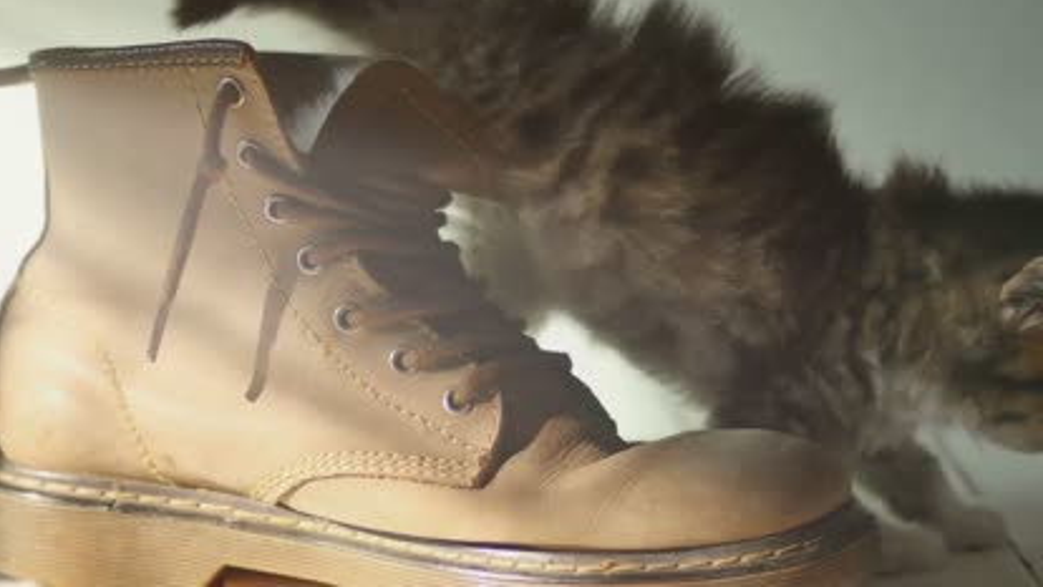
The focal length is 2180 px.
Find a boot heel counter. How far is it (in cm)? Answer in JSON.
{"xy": [59, 394], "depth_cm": 68.7}
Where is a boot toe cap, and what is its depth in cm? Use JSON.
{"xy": [721, 487], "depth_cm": 64.1}
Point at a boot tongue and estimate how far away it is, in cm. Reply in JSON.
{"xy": [416, 175], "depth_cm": 71.0}
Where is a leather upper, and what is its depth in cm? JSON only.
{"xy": [316, 369], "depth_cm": 67.2}
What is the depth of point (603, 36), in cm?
79.9
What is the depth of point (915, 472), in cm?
84.6
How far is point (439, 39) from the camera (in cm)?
79.5
